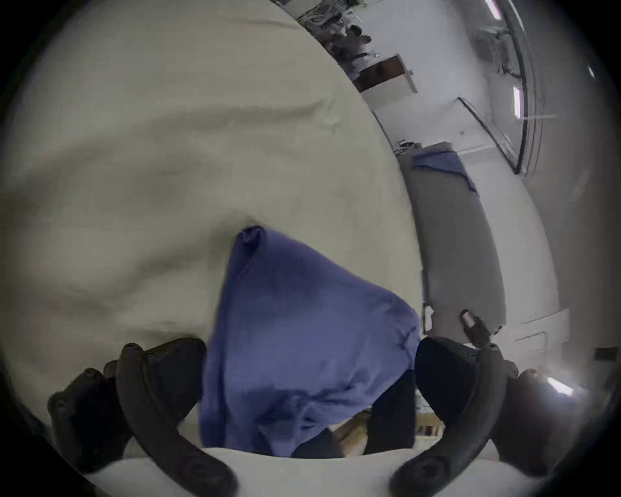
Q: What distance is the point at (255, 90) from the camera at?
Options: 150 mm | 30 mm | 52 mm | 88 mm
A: 150 mm
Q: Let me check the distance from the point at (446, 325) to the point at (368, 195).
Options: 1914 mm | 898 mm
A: 898 mm
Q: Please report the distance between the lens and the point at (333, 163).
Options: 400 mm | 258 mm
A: 258 mm
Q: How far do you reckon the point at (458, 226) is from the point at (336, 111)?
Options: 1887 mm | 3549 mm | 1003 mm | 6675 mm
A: 1003 mm
